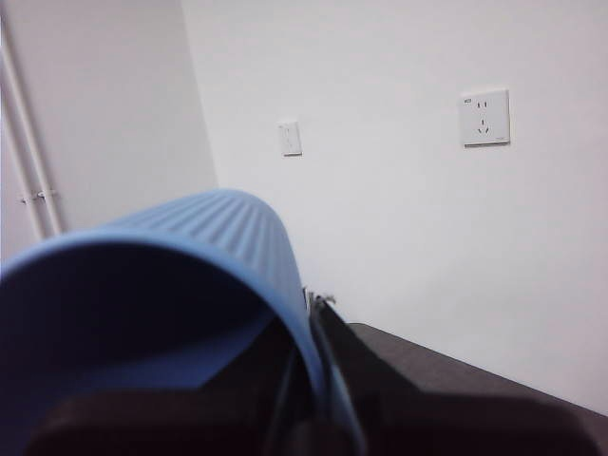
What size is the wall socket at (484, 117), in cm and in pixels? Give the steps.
Actual size ≈ 8.9 cm
Endpoints: (483, 92), (486, 146)
Size in pixels = √((486 − 483)² + (146 − 92)²) = 54 px
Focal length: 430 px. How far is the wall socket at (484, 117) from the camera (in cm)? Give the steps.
Depth = focal length × actual size / size in pixels = 430 × 8.9 / 54 = 70.9 cm
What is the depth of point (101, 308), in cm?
14.4
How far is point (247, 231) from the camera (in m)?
0.118
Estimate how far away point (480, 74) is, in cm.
72.0
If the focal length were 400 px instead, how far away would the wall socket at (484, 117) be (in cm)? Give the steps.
Depth = focal length × actual size / size in pixels = 400 × 8.9 / 54 = 65.9 cm
